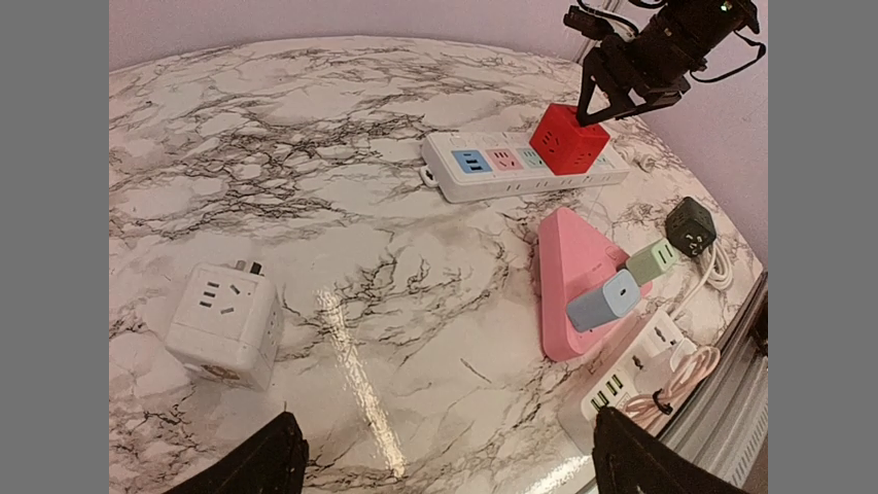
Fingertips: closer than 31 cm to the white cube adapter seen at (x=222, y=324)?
Yes
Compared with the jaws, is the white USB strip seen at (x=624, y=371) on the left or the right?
Right
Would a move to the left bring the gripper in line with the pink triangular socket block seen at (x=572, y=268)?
No
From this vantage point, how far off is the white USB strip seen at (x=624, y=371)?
24 cm
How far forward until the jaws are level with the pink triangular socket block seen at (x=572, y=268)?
18 cm
